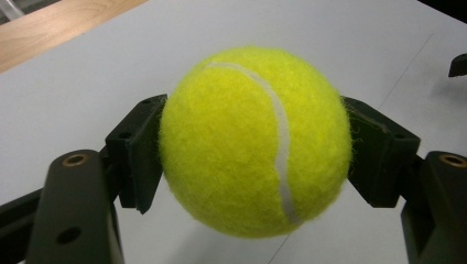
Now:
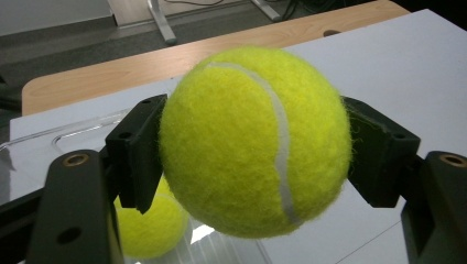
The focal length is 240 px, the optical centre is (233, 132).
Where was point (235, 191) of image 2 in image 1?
moved
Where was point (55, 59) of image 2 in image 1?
out of view
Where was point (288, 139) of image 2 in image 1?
moved
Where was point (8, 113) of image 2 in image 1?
out of view
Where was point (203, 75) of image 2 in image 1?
moved
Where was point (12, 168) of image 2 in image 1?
out of view
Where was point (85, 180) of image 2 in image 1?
on the gripper
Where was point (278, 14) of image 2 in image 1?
out of view
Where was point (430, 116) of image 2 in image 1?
hidden
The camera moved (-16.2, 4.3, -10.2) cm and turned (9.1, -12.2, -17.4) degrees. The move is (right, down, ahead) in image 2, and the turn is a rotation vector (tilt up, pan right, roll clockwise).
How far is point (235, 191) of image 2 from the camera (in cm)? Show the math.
Match in image 1: it moved, so can't triangulate
Depth by eye: about 7.2 cm
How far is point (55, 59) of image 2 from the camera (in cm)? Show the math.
Match in image 1: out of view, so can't triangulate
Depth by eye: about 134.0 cm
